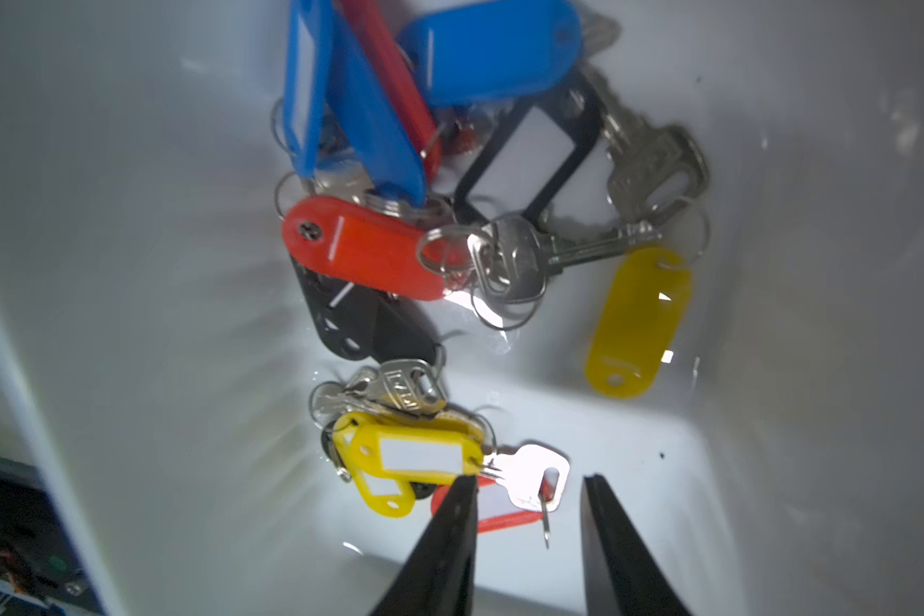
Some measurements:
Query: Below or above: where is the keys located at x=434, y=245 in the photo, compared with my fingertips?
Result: above
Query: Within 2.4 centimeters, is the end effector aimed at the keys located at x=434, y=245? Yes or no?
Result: no
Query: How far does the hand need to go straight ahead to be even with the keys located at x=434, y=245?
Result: about 33 millimeters
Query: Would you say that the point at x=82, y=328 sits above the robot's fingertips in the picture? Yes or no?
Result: yes
